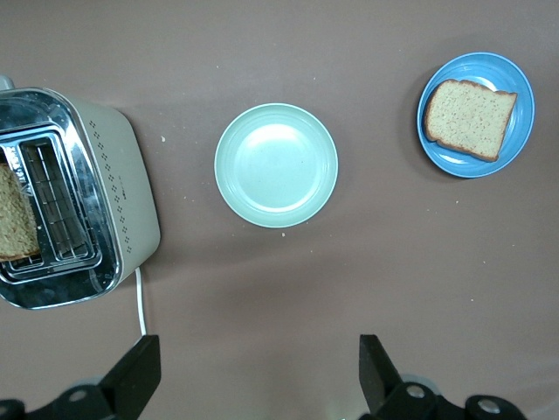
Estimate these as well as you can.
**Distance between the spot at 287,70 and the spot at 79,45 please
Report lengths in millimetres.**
around 326 mm

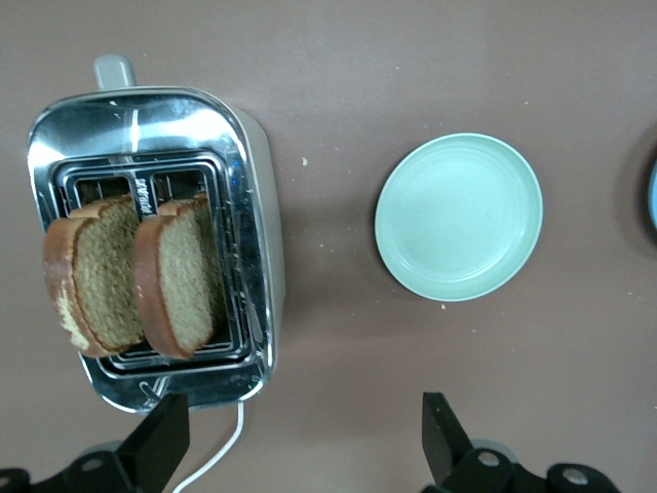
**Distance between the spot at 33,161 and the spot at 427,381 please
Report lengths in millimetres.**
around 496 mm

